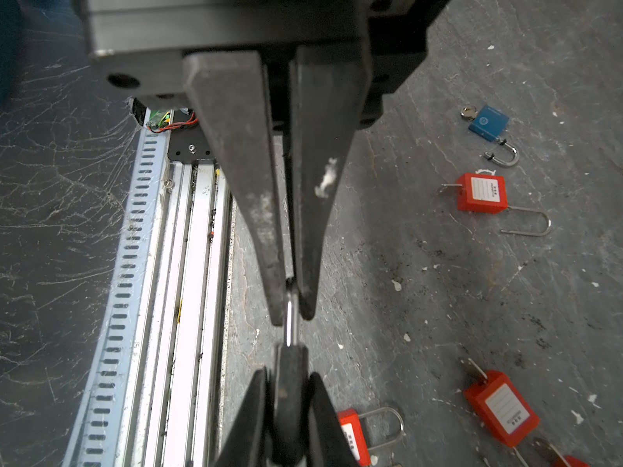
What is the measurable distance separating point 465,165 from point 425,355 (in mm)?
229

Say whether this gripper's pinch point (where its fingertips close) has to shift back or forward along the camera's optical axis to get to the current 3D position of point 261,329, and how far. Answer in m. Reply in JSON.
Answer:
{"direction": "forward", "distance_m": 0.193}

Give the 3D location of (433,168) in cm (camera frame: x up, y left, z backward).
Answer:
(7.9, -15.6, -35.8)

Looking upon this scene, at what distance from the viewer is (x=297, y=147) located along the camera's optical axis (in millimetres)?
73

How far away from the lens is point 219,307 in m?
0.29

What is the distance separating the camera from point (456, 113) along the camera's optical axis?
1.266ft

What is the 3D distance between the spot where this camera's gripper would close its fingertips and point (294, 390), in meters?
0.02

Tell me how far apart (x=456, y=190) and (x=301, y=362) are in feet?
1.10

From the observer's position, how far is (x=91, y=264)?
0.956ft

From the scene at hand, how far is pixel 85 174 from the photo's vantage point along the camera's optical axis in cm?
32.5

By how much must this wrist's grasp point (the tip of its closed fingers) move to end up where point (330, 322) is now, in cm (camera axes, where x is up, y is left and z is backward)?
(-4.1, -3.0, -19.9)

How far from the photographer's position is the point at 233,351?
0.913 ft

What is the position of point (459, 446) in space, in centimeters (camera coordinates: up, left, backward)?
(-19.2, -14.1, -26.9)

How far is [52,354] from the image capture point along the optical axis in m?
0.26

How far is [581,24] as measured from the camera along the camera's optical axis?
44.5cm

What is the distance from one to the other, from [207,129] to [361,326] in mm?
270

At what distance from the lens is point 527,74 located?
41.2cm

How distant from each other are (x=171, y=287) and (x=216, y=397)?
0.12 metres

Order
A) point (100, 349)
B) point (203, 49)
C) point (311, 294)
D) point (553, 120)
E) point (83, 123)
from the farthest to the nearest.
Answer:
point (553, 120) > point (83, 123) > point (100, 349) > point (311, 294) > point (203, 49)

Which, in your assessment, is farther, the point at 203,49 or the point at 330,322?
the point at 330,322

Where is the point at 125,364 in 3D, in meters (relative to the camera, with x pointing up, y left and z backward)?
(-0.132, 0.201, -0.264)

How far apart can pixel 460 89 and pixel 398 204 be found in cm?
19.9

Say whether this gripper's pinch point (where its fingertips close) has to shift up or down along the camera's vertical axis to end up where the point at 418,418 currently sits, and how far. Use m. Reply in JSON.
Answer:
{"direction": "down", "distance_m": 0.122}

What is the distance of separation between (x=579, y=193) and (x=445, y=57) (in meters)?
0.25

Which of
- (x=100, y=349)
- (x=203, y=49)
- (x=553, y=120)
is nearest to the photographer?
(x=203, y=49)

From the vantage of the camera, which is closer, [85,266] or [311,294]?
[311,294]
